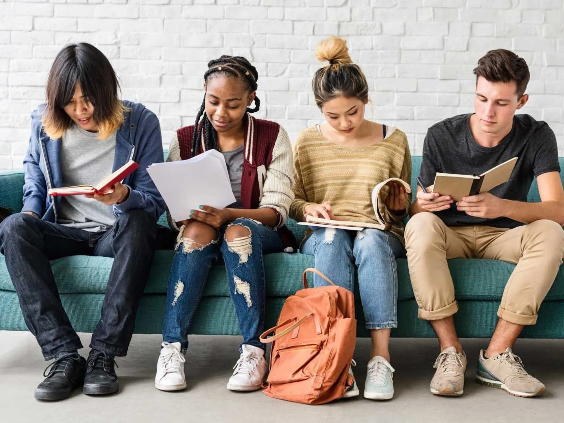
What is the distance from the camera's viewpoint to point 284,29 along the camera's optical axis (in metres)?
3.10

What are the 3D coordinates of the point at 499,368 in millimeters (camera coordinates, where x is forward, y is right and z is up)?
(1884, 640, -462)

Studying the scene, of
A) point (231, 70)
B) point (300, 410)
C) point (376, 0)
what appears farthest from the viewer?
point (376, 0)

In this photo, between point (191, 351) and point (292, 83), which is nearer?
point (191, 351)

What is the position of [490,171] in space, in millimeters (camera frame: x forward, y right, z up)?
(1833, 597, 116)

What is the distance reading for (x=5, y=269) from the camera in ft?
6.73

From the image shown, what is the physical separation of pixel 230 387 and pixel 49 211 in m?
0.86

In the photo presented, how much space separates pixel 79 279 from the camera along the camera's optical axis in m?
2.03

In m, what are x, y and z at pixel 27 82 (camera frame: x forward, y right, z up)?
(3.13, -1.24, 0.63)

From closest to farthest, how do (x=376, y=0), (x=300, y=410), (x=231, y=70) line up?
1. (x=300, y=410)
2. (x=231, y=70)
3. (x=376, y=0)

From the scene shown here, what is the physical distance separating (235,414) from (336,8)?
2.10 metres

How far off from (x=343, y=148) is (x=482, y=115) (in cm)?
49

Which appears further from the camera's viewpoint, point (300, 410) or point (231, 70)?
point (231, 70)

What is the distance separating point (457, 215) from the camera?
2.19 meters

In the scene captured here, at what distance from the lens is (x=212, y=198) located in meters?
1.98

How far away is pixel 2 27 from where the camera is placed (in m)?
3.10

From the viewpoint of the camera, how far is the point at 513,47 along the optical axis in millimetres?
3111

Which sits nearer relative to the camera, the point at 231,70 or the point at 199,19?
the point at 231,70

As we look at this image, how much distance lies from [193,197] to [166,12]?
1.50 m

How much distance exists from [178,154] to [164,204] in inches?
8.1

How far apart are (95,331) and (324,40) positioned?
4.19ft

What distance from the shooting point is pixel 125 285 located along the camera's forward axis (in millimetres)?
1914

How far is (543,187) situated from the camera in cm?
209
